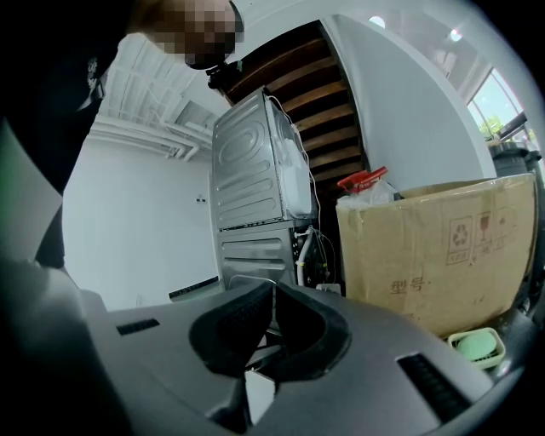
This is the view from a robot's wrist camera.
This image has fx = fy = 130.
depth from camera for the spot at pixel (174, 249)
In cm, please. 160.4 cm
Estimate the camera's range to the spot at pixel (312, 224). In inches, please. 28.3 in
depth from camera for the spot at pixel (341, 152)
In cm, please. 149.8 cm
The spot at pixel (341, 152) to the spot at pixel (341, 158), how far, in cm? 8.5 cm
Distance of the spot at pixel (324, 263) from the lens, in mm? 772 mm
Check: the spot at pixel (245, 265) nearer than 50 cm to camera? no
